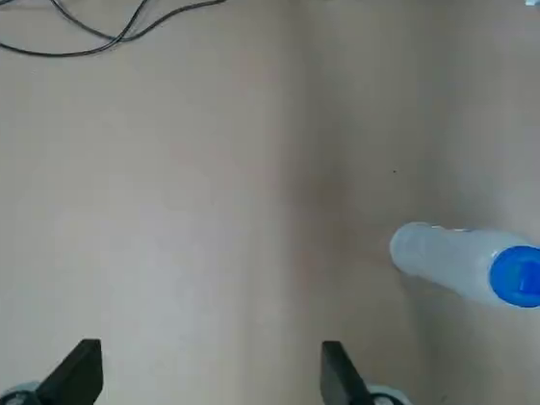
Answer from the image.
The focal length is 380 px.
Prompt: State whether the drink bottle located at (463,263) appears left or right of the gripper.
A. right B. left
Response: A

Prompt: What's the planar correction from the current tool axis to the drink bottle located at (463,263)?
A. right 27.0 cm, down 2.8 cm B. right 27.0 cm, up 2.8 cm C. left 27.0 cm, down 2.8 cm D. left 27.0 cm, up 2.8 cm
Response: A

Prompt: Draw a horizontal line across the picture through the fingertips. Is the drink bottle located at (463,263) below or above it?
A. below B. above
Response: B

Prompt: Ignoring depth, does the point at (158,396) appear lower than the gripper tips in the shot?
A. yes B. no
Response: A

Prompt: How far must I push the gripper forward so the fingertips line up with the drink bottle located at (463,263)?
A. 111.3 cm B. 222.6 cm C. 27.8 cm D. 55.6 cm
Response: C

